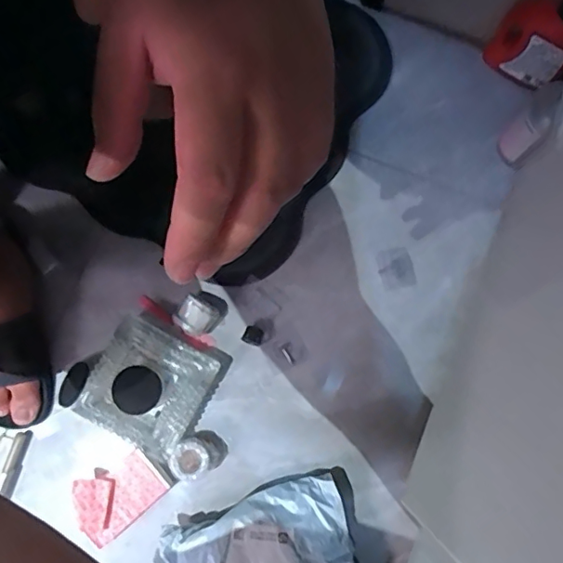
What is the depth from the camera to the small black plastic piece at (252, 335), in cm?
73.5
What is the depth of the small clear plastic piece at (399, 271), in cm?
76.5
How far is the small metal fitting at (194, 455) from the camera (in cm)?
69.5
